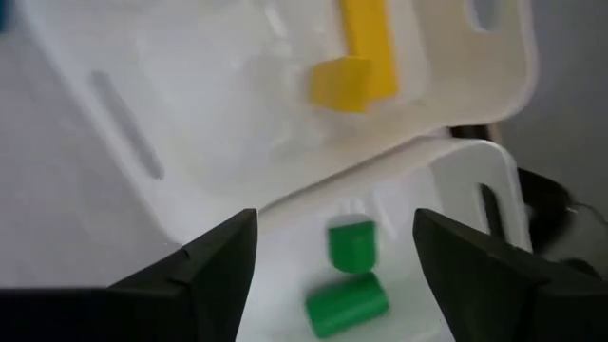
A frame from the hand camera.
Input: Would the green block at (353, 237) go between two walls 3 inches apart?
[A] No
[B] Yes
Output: B
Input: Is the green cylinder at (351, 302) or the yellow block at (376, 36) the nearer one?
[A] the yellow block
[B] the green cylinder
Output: A
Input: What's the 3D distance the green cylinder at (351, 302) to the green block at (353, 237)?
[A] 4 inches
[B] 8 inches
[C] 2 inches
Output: C
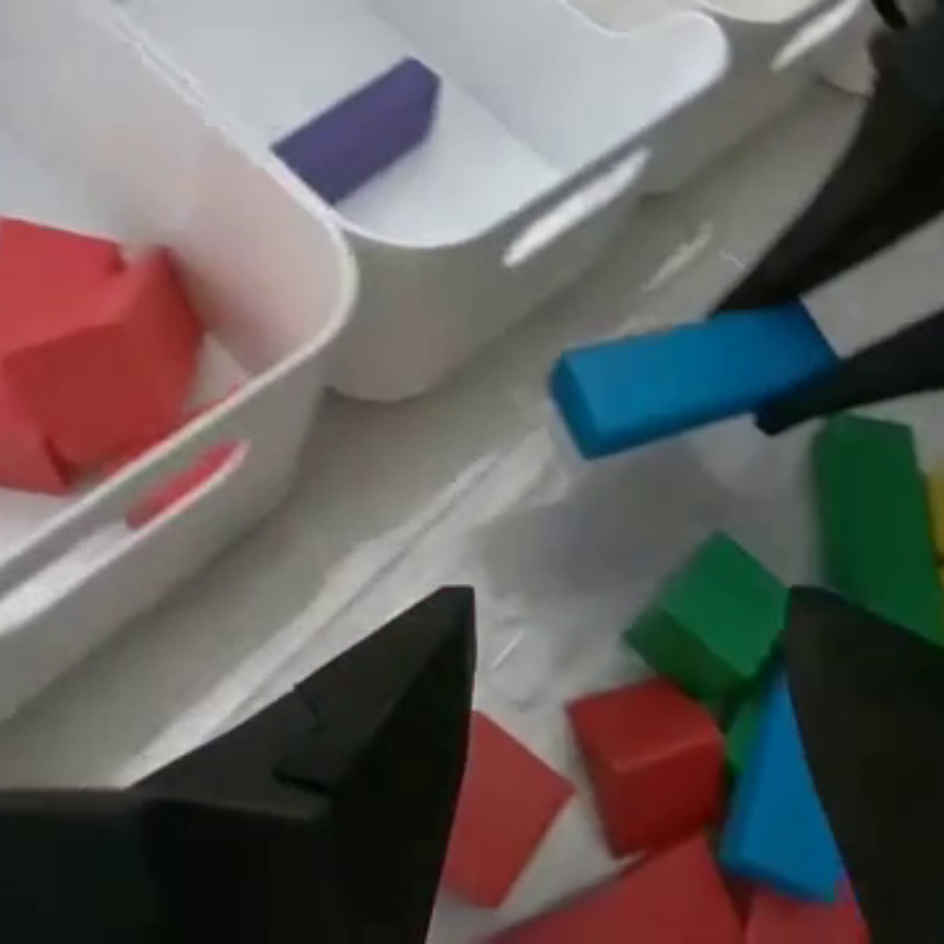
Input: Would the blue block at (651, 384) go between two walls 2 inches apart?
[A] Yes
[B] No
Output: A
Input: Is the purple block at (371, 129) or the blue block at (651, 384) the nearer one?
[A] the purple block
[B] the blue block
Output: B
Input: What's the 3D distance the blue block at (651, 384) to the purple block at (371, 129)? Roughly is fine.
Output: 5 inches
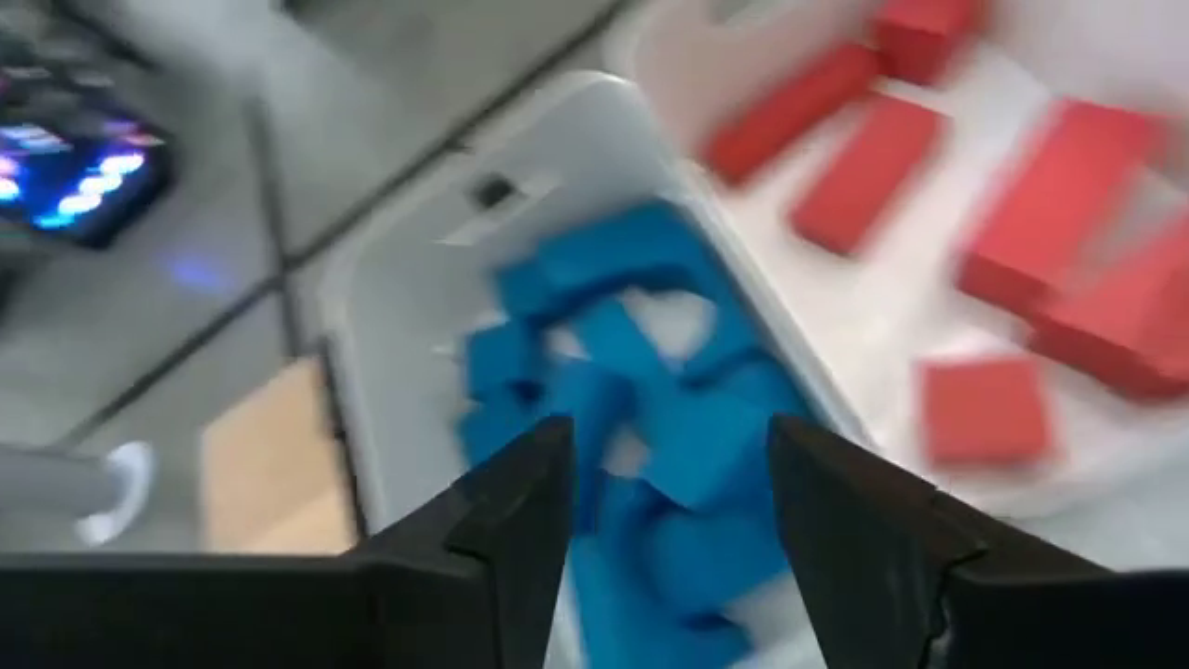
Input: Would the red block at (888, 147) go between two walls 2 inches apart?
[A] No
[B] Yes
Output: B
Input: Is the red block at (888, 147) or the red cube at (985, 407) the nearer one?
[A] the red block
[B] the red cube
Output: B
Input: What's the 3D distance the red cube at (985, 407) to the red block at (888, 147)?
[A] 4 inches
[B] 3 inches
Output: A
